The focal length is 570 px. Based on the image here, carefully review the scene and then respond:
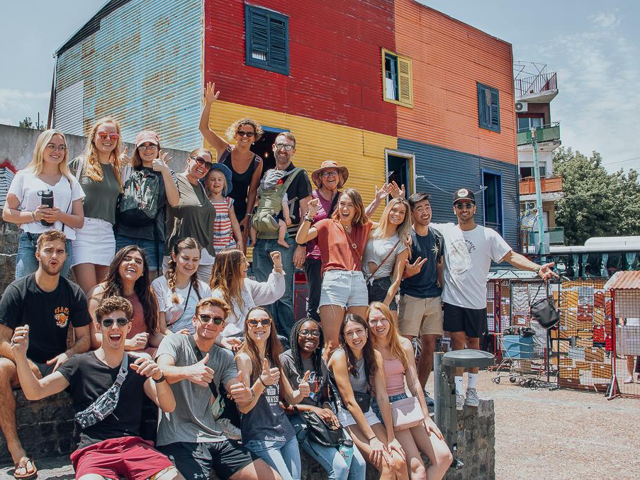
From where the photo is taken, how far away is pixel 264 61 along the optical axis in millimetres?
13207

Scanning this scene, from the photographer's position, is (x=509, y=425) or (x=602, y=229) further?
(x=602, y=229)

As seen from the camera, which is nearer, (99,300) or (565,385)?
(99,300)

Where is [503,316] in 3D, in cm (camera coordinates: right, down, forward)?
(511, 213, 1577)

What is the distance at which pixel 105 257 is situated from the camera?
4.69 metres

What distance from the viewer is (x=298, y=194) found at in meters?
6.00

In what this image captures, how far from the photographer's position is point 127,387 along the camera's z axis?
3.65m

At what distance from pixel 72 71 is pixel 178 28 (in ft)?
15.6

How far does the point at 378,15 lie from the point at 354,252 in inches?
487

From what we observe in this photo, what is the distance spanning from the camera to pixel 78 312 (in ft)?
13.2

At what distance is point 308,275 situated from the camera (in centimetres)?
594

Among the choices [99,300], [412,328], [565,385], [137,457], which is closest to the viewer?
[137,457]

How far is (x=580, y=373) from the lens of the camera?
495 inches

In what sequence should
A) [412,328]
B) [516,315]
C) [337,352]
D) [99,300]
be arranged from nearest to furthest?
[99,300]
[337,352]
[412,328]
[516,315]

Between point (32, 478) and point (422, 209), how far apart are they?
425cm

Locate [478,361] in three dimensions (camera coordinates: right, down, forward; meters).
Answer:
(1.37, 1.05, 4.90)

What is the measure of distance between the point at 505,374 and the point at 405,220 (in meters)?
9.68

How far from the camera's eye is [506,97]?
20.3 metres

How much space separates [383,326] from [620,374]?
10.3 m

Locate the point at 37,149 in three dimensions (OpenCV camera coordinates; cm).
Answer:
(-224, -72, 448)

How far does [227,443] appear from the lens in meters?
3.92

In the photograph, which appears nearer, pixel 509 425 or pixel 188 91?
pixel 509 425

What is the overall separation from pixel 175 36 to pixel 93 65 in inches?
139
